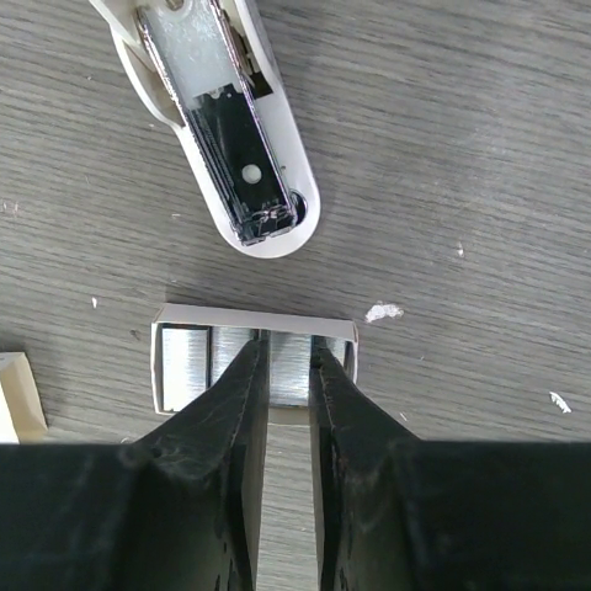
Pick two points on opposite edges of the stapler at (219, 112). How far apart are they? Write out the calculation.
Real span ~ 2.7 cm
Edges: (176, 134), (281, 81)
Apparent span = sqrt((281 - 176)**2 + (134 - 81)**2) = 118 px
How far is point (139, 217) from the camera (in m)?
0.143
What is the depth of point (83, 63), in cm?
12.8
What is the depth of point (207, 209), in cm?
14.2
